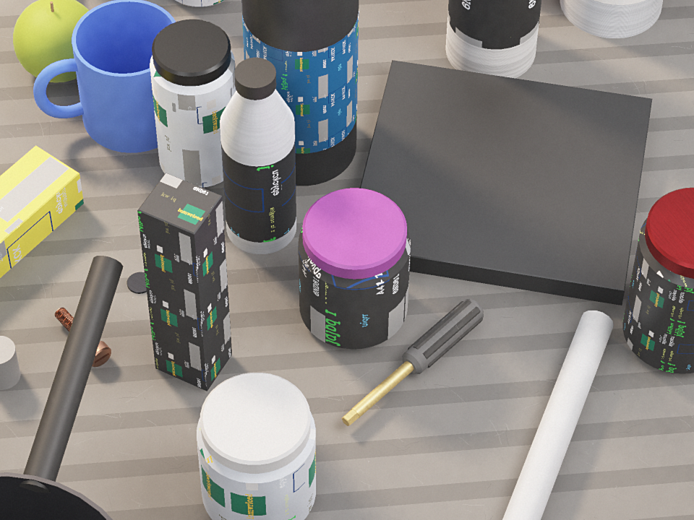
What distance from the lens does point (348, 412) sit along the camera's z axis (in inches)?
59.62

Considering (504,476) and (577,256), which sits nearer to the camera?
(504,476)

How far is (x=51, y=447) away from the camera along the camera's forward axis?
4.492 ft

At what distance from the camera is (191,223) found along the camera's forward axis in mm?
1396

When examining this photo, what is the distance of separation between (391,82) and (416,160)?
0.086 metres

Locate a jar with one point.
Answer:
(353, 269)

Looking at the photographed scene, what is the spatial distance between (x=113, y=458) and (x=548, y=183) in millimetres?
409

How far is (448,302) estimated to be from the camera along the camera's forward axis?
1.592 metres

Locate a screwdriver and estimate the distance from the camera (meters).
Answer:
(424,352), 1.539 meters

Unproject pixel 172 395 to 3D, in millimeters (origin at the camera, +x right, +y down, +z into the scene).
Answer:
(-129, 100, 1537)

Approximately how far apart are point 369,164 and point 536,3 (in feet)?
0.630

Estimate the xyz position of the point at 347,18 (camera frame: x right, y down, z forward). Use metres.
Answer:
(0.000, -0.179, 1.536)

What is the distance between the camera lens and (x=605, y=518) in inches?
58.07

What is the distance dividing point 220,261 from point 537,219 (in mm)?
287

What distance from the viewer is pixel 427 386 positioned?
1544mm

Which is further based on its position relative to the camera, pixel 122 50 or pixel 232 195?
pixel 122 50

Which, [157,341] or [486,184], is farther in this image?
[486,184]

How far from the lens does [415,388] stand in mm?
1542

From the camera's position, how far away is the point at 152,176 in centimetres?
166.6
